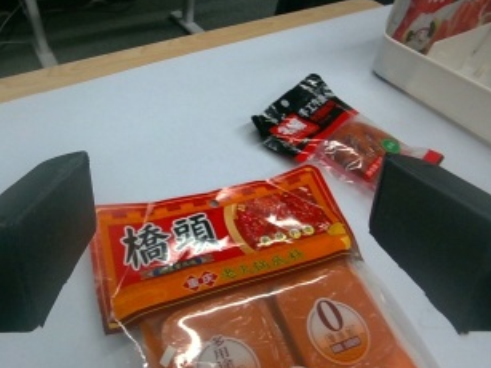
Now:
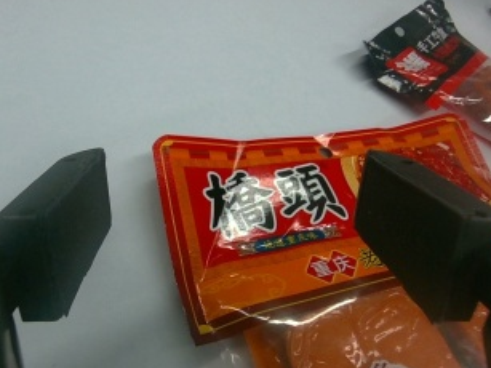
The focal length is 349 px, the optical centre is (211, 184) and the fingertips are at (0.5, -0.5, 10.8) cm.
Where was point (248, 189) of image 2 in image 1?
[153, 235]
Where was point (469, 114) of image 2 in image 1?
[335, 161]
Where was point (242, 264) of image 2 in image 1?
[142, 284]
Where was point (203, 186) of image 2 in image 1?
[121, 236]
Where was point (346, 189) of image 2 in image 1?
[223, 228]
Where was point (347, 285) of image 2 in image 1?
[207, 291]
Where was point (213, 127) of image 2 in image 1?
[136, 193]
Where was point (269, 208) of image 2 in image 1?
[166, 247]
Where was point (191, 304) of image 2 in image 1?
[106, 311]
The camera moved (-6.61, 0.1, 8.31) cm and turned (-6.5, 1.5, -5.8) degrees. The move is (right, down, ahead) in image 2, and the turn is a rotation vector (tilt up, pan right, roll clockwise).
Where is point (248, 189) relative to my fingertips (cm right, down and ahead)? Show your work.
In image 1: (153, 235)
Lens distortion: small
Without the rotation = (153, 235) rotated by (6.5, -1.5, 5.8) degrees = (141, 189)
Shift in x = 141 - 248 = -107 px
Pixels from centre = 141 - 211 = -70 px
Depth = (focal length * move right - pixels from centre * move ahead) / shift = (349 * (-6.61) - (-70) * 8.31) / (-107) = (-2306.89 - (-581.7)) / (-107) = -1725.19 / (-107) = 16.1 cm
Right of the camera = (x - centre x) * depth / focal length = (248 - 211) * 16.1 / 349 = 1.7 cm
Down from the camera = (y - centre y) * depth / focal length = (189 - 184) * 16.1 / 349 = 0.2 cm
Offset = (right, down, depth) - fingertips = (1.7, 0.2, 16.1) - (0.5, -0.5, 10.8) = (1.2, 0.7, 5.3) cm
Between the fingers? no
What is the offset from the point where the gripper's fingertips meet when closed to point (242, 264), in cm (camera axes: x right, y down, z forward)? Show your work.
In image 1: (142, 284)
Lens distortion: small
Without the rotation = (142, 284) rotated by (6.5, -1.5, 5.8) degrees = (127, 235)
Shift in x = 127 - 242 = -115 px
Pixels from centre = 127 - 211 = -84 px
Depth = (focal length * move right - pixels from centre * move ahead) / shift = (349 * (-6.61) - (-84) * 8.31) / (-115) = (-2306.89 - (-698.04)) / (-115) = -1608.85 / (-115) = 14.0 cm
Right of the camera = (x - centre x) * depth / focal length = (242 - 211) * 14.0 / 349 = 1.2 cm
Down from the camera = (y - centre y) * depth / focal length = (264 - 184) * 14.0 / 349 = 3.2 cm
Offset = (right, down, depth) - fingertips = (1.2, 3.2, 14.0) - (0.5, -0.5, 10.8) = (0.7, 3.7, 3.2) cm
Between the fingers? no
